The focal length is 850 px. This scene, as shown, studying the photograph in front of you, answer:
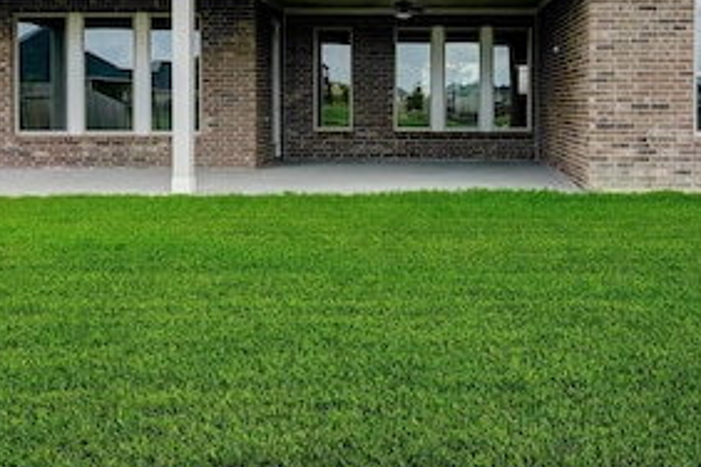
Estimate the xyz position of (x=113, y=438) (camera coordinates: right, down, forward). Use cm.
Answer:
(-88, 76, 347)

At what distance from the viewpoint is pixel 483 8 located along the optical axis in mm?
14663

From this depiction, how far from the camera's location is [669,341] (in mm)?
4327

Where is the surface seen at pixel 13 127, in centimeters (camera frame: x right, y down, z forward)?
(-544, -178, 1446)

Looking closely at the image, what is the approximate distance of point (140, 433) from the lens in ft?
11.5

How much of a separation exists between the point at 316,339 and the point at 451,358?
0.77m

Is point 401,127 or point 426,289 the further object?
point 401,127

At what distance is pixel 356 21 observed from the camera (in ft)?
49.9

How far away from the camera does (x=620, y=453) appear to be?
123 inches

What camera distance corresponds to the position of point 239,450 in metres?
3.30

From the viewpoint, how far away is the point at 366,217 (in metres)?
8.71

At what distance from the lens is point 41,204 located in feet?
33.2

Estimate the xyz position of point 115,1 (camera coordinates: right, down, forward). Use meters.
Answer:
(-3.81, -3.82, 13.99)

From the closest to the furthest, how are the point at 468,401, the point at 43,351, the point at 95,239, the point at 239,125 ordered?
the point at 468,401 → the point at 43,351 → the point at 95,239 → the point at 239,125

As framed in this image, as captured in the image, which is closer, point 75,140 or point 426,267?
point 426,267

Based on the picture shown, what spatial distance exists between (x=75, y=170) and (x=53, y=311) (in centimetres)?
935

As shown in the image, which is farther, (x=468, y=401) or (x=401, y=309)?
(x=401, y=309)

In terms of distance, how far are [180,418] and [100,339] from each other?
1300mm

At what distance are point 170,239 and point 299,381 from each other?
3.99m

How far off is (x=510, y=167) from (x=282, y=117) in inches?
172

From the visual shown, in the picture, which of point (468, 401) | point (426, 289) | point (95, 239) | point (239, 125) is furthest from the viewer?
point (239, 125)

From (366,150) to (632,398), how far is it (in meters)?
12.2

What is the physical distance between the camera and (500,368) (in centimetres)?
403
